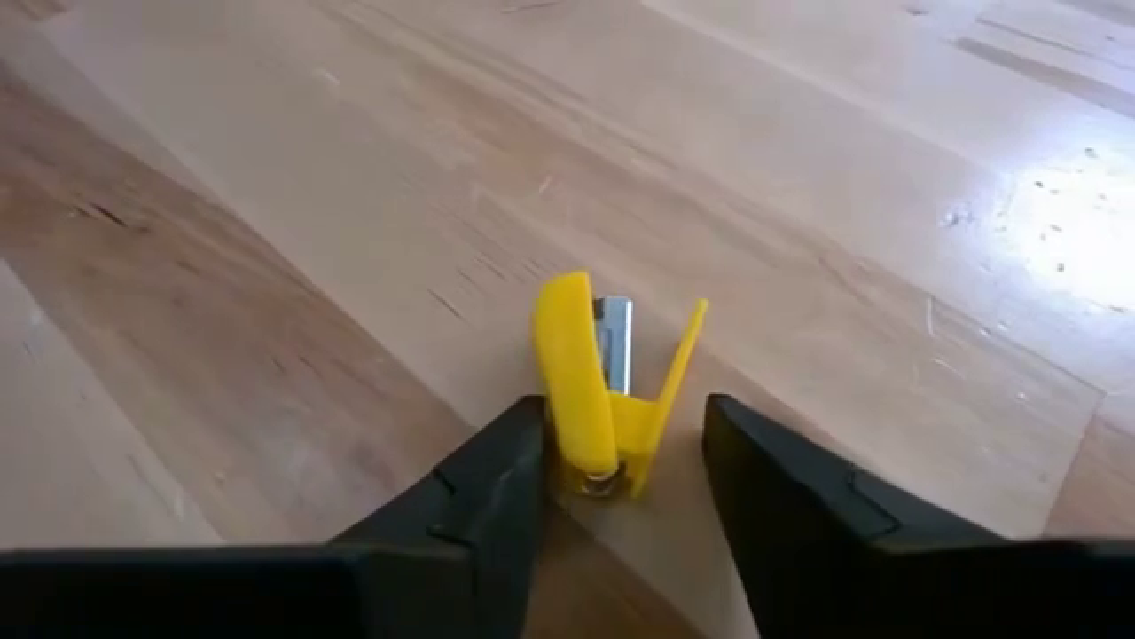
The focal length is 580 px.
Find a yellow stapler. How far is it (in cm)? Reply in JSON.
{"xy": [625, 416], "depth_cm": 9.1}
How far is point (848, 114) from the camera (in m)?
0.135
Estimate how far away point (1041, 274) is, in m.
0.114
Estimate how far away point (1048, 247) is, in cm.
11.7
